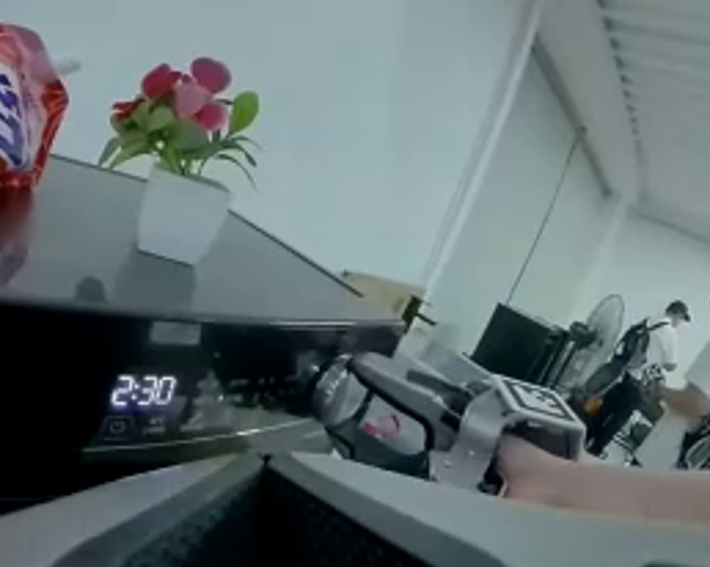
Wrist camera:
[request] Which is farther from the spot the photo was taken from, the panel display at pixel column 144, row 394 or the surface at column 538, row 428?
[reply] surface at column 538, row 428
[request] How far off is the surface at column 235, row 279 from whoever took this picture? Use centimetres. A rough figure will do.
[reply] 33
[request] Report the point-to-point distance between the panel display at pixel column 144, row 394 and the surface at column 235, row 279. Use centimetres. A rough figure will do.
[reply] 13
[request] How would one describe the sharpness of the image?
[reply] The image is somewhat soft and blurry, with little fine detail visible.
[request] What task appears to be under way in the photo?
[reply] A gripper device appears to be grasping or turning a round silver knob on the front of a black appliance.
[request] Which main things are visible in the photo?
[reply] The photo shows a potted plant with red and pink flowers, a red package, a black appliance with a lit display, grippers, a forearm, a fan and a person in the background.
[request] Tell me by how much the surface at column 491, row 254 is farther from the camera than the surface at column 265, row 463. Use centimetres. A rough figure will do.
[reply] 276
